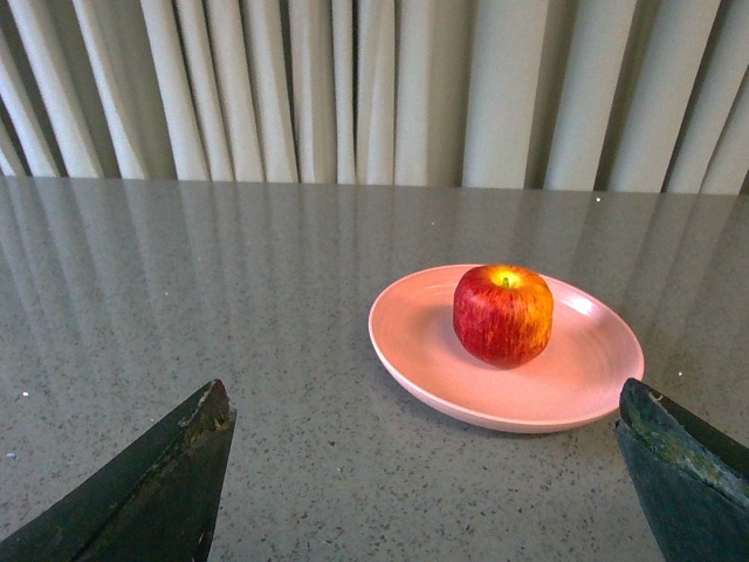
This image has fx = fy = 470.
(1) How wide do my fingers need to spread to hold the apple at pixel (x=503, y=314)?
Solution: From the image, the width of the apple at pixel (x=503, y=314) is estimated at 6.7 centimeters.
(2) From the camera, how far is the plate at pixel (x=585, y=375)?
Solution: As far as I can tell, the plate at pixel (x=585, y=375) is 32.7 centimeters from the camera.
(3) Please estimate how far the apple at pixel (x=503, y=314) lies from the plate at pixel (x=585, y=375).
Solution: A straight line from the apple at pixel (x=503, y=314) to the plate at pixel (x=585, y=375) would be 8.1 centimeters long.
